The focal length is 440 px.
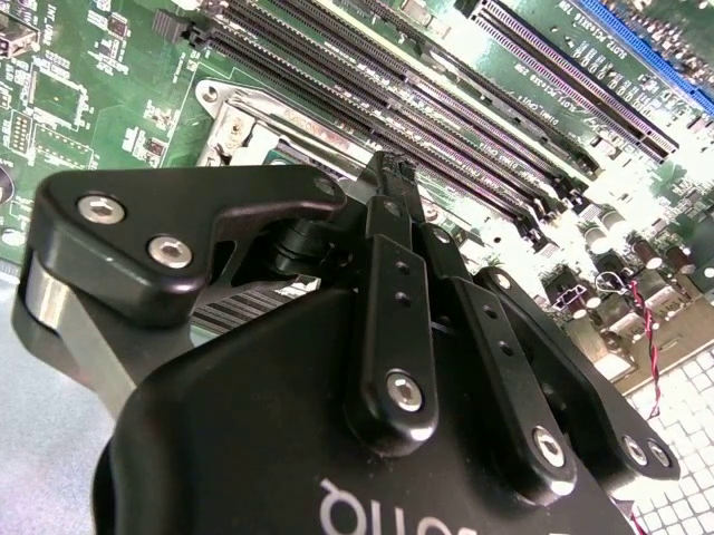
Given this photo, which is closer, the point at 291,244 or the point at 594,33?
the point at 291,244

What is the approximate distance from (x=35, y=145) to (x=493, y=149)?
0.170 meters

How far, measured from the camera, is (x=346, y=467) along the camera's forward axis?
61 millimetres

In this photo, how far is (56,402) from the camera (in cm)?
17.1

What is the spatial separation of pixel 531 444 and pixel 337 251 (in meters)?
0.066

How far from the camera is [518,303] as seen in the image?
0.121 metres

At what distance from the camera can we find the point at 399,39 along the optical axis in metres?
0.138

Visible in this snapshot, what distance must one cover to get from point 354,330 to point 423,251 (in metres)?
0.048

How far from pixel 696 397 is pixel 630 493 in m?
0.118

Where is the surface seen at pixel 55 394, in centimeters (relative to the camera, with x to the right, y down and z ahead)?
(-11.9, 5.1, 17.3)

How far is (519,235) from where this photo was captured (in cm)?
17.3

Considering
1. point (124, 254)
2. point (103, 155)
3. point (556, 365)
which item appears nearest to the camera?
point (124, 254)

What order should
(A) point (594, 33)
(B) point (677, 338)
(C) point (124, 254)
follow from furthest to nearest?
(B) point (677, 338), (A) point (594, 33), (C) point (124, 254)

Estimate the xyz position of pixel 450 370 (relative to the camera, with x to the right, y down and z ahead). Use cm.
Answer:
(1.9, 2.1, 9.0)

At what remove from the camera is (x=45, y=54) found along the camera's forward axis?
0.469ft

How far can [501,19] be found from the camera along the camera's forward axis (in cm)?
12.7

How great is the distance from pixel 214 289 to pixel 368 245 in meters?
0.036

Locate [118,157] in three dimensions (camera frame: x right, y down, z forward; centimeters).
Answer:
(-8.9, -4.1, 16.6)

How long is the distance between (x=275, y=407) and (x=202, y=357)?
0.043 feet

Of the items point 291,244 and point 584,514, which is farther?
point 291,244

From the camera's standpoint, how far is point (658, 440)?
98mm

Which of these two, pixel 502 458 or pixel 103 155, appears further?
pixel 103 155

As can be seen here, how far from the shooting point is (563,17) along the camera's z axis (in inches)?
5.33
